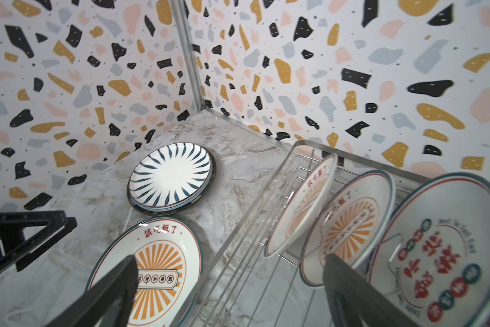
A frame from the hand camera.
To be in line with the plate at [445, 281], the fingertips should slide 0.217 metres to the right.
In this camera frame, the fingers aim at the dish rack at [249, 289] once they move down.
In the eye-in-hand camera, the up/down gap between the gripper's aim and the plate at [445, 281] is 0.103 metres down.
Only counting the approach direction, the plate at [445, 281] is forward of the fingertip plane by 0.053 metres.
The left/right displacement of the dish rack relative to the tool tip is 0.032 metres to the right.
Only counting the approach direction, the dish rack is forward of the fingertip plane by 0.124 metres.
